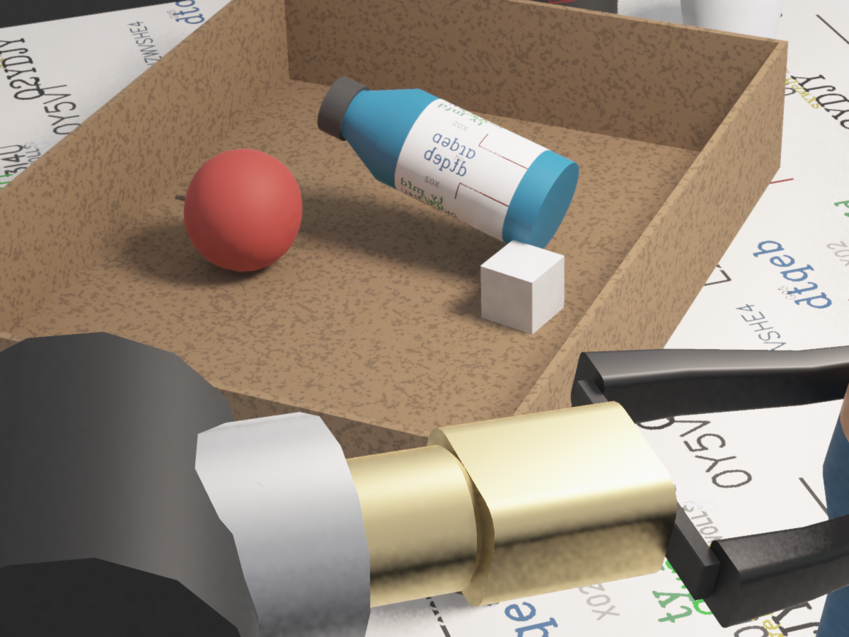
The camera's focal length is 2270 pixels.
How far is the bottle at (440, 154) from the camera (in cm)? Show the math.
Actual size ≈ 13.4 cm
Edge pixels: (324, 98), (564, 214)
Size in pixels = √((564 - 324)² + (214 - 98)²) = 267 px
Depth = focal length × actual size / size in pixels = 2270 × 13.4 / 267 = 113.9 cm
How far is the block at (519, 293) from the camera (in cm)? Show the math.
Actual size ≈ 4.1 cm
Edge pixels: (509, 326), (534, 246)
Size in pixels = √((534 - 509)² + (326 - 246)²) = 84 px
Depth = focal length × actual size / size in pixels = 2270 × 4.1 / 84 = 110.8 cm
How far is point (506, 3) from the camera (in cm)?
124.3
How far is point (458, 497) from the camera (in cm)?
63.2
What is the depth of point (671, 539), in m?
0.66
